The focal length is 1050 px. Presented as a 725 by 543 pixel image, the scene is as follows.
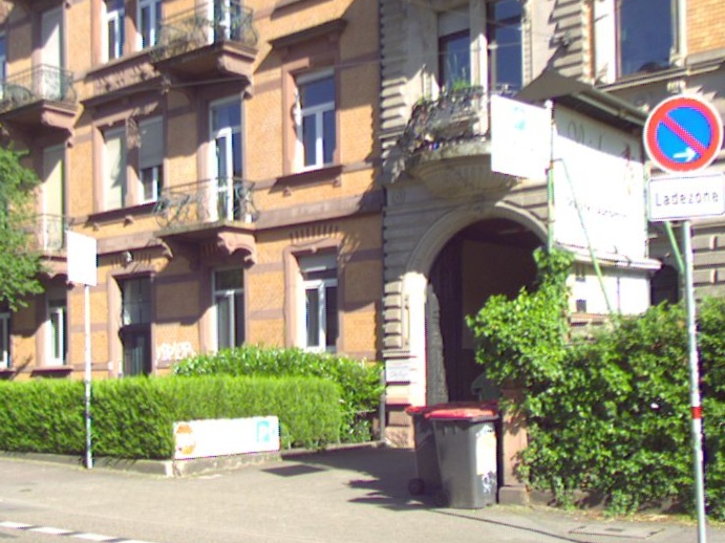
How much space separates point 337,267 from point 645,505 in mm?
10973

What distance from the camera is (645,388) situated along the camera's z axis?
10916mm

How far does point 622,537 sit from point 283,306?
12.4 meters

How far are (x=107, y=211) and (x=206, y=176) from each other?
11.7ft

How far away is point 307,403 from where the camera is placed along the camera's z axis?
18.1 metres

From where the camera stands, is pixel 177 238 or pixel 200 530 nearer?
pixel 200 530

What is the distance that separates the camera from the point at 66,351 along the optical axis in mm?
26986

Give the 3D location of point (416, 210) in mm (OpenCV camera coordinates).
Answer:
(931, -1092, 19915)

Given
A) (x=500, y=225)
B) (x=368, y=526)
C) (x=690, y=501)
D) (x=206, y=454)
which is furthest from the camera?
(x=500, y=225)

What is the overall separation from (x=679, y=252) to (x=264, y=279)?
8.55m

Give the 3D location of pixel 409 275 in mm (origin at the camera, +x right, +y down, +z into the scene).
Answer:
(830, 75, 19876)

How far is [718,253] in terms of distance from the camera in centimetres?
1678

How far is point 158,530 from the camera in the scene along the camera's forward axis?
1123cm

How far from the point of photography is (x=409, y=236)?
19937 mm

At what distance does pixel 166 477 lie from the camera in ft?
50.4

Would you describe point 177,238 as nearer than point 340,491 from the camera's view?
No

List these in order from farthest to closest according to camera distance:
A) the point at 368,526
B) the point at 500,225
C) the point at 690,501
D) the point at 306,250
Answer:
the point at 306,250 → the point at 500,225 → the point at 368,526 → the point at 690,501

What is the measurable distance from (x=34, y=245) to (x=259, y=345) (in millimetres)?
8434

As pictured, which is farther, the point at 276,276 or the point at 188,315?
the point at 188,315

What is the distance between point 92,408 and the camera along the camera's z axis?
16.5 metres

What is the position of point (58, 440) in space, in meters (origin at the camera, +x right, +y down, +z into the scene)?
(-5.16, 2.76, 17.11)

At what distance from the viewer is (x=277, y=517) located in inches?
484

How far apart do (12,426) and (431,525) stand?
975cm
